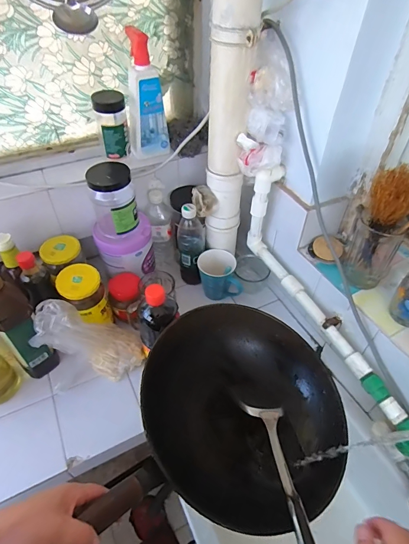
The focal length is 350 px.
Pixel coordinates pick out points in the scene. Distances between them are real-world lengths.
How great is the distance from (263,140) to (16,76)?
0.48 metres

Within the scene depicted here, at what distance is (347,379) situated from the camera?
75.7 centimetres

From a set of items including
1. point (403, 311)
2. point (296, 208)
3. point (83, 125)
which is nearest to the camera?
point (403, 311)

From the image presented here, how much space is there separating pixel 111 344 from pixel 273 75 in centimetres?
59.2

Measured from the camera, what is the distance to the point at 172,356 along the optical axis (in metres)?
0.55

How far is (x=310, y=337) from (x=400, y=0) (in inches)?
24.58

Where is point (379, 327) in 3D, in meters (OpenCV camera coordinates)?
(0.308, 0.097, 0.611)

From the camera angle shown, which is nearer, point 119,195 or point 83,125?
point 119,195

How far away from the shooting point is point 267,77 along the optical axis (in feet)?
1.90

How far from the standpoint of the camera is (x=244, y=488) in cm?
50.0

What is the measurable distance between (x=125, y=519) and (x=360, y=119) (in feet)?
4.24

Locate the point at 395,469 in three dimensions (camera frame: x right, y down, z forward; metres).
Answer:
(0.345, 0.358, 0.626)

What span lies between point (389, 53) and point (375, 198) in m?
0.22

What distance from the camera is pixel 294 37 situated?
577mm

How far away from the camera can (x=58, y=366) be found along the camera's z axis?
0.75 meters

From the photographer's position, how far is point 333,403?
1.885ft

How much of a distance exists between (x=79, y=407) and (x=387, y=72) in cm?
81.1

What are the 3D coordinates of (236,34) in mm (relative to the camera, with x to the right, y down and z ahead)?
(49, -363, 530)

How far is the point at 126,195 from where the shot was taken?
2.308 feet

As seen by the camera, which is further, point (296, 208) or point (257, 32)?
point (296, 208)

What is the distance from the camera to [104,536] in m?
1.10

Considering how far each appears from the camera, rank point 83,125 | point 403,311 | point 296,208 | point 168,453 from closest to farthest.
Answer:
1. point 168,453
2. point 403,311
3. point 296,208
4. point 83,125

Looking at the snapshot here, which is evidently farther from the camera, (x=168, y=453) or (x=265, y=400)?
(x=265, y=400)
